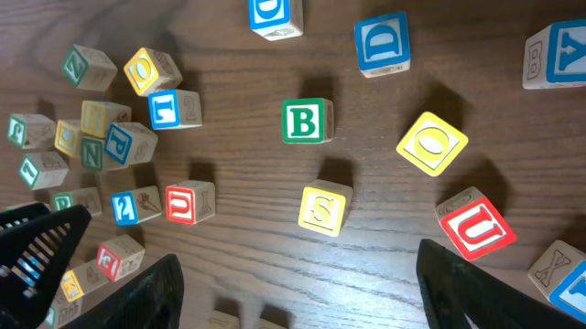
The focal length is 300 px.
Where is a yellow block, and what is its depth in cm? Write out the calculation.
Pixel: (432, 143)
Edge pixels: (410, 128), (452, 159)
Size in the image = √((452 - 410)² + (159 - 128)²) = 52 px
True size ≈ 3.0 cm
Distance from the camera = focal length × true size / size in the image = 300 × 3.0 / 52 = 17.3 cm
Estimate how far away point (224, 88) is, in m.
0.26
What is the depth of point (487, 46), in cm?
18.4
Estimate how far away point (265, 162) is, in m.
0.25
